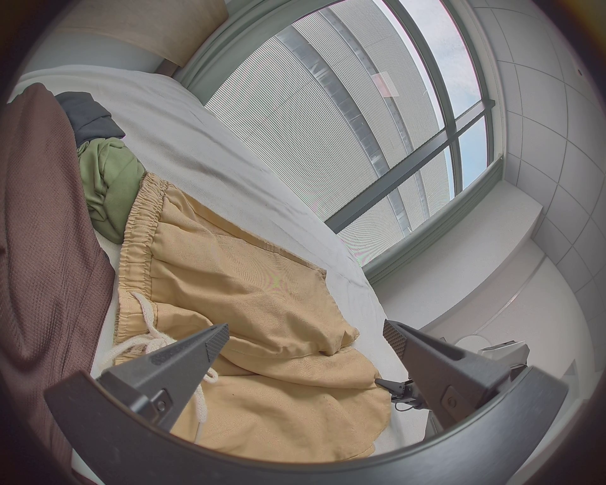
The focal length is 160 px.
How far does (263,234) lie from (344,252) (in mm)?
936

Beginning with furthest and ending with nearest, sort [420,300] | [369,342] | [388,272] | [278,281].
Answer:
[388,272]
[420,300]
[369,342]
[278,281]

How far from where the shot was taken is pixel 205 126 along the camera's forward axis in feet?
1.569

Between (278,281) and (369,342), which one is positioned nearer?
(278,281)

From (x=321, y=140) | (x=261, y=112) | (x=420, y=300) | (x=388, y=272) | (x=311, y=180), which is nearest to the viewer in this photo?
(x=261, y=112)

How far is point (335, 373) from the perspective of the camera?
0.635ft

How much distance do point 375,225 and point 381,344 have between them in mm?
1215

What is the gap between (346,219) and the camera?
4.600 ft

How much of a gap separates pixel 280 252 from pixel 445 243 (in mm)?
2123

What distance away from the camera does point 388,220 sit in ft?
4.951

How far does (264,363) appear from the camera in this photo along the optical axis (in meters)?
0.140

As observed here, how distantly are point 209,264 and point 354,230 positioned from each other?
1531 mm

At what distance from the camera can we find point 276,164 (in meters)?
1.083

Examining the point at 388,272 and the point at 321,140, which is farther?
the point at 388,272

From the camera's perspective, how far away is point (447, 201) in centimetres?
143.7

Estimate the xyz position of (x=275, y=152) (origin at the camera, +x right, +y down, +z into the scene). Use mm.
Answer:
(-173, -614, 1027)

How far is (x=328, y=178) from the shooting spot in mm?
1234

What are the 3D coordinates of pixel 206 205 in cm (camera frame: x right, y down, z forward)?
(-16.7, -6.6, 26.1)

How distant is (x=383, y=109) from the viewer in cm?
88.7

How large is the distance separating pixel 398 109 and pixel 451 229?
4.988 ft

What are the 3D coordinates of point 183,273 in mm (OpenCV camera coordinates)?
(-96, 25, 116)

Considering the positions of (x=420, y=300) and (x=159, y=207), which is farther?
(x=420, y=300)

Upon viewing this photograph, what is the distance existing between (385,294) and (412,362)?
2.089m
